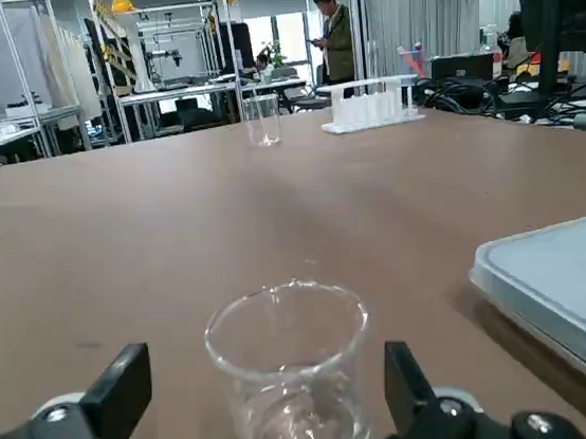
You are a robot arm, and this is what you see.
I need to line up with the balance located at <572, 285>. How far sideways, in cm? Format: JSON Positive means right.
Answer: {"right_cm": 14.6}
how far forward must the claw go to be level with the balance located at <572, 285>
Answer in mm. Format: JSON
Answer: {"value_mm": 46}
